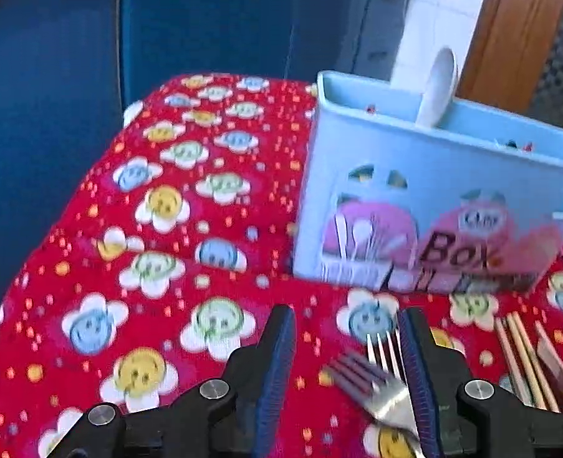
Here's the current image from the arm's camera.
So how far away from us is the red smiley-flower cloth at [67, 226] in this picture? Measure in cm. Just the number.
26.2
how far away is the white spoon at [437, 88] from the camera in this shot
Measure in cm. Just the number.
20.0
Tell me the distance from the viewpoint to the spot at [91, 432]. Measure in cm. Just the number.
6.6
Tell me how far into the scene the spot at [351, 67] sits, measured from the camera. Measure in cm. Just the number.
121.2
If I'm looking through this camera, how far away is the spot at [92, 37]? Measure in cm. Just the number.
48.6
